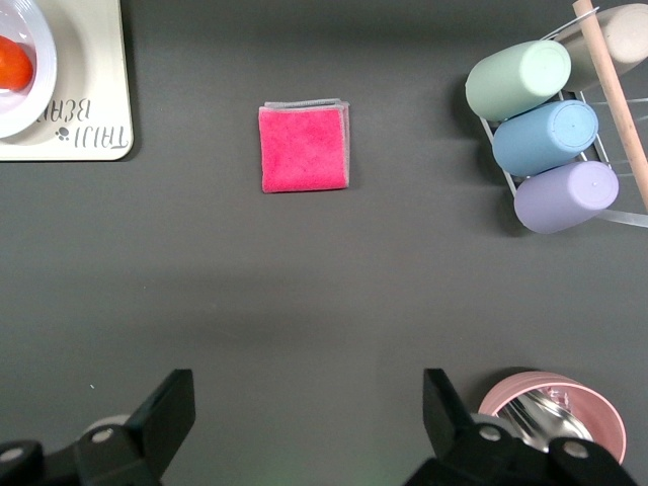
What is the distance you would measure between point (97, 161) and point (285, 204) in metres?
0.284

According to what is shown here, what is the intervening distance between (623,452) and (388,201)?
1.523 feet

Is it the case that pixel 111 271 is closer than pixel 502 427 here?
No

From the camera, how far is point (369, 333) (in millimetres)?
601

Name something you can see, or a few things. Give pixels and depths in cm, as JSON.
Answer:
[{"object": "plate", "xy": [37, 101], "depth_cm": 54.9}]

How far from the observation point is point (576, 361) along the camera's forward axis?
0.593 metres

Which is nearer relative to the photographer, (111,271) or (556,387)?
(556,387)

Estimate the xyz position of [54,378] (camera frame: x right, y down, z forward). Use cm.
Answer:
(-45.3, 22.2, 64.3)

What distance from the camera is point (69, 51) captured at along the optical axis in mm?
544

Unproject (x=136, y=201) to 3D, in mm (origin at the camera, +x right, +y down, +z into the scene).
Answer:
(-285, -63, 581)

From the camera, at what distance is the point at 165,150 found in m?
0.564

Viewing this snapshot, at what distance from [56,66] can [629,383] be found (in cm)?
94.5

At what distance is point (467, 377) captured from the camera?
0.606 m

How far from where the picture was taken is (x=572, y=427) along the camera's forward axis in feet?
1.787

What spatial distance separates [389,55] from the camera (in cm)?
52.5

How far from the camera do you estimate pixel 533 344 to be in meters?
0.591

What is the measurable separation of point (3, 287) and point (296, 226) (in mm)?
482

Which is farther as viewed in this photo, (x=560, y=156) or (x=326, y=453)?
(x=326, y=453)
